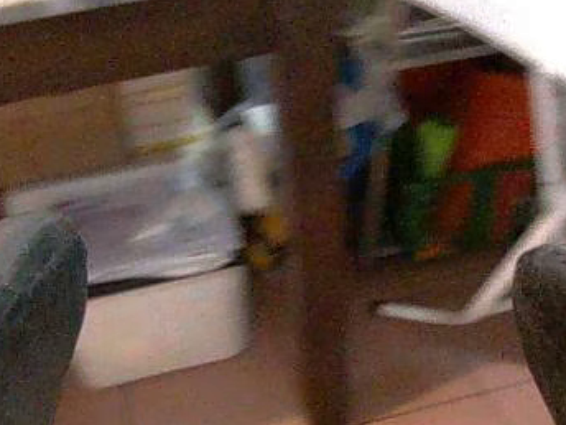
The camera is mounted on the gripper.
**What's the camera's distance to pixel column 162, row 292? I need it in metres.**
Approx. 1.026 metres.

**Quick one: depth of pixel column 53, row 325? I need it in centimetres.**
Approx. 8.4 centimetres.

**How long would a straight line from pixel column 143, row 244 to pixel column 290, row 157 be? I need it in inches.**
Approx. 15.0 inches.

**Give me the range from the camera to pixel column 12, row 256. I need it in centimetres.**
Approx. 7.9 centimetres.

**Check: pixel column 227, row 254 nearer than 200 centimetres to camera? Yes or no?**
Yes.

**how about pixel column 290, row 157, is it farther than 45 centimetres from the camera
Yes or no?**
Yes.

